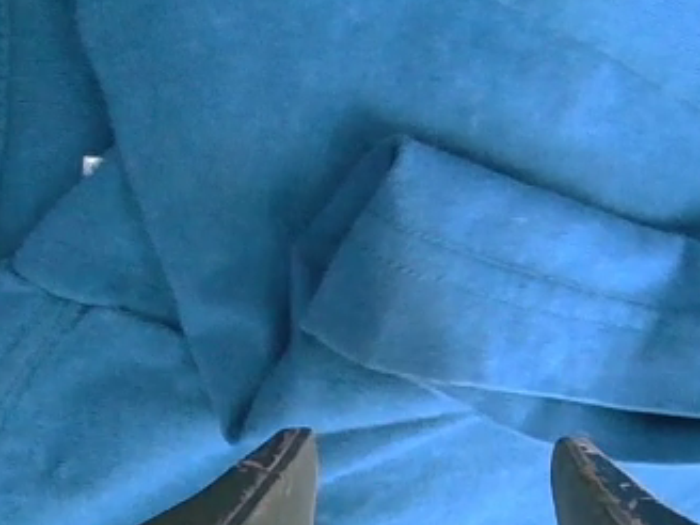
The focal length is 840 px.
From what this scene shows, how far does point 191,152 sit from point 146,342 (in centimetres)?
3.8

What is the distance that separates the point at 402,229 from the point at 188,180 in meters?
0.039

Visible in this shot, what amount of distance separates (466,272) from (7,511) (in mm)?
97

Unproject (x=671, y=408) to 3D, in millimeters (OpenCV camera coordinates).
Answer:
(74, 34, 184)

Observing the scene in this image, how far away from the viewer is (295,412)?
161 millimetres

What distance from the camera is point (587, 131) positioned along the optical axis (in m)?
0.174

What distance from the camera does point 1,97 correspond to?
13.6cm

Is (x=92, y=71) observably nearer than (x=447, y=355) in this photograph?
Yes

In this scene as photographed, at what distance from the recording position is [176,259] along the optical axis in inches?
5.92

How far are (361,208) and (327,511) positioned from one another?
3.18 inches

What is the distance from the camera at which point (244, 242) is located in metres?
0.154

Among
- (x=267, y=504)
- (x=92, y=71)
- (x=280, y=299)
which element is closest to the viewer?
(x=267, y=504)

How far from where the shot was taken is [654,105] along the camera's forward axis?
17.6cm

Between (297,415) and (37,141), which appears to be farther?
(297,415)

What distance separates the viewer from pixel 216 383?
0.162 meters

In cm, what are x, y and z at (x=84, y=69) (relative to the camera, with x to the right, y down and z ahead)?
(-4.1, -3.0, 13.9)

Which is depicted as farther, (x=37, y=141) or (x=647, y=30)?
(x=647, y=30)

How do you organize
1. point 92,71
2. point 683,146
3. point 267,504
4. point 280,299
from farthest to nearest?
point 683,146 → point 280,299 → point 92,71 → point 267,504

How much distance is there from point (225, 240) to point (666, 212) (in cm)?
10.7

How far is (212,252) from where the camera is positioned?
0.152 m

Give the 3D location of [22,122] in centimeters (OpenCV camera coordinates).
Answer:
(-5.1, -2.1, 13.8)

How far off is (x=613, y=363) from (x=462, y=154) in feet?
0.197

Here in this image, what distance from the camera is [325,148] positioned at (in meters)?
0.154
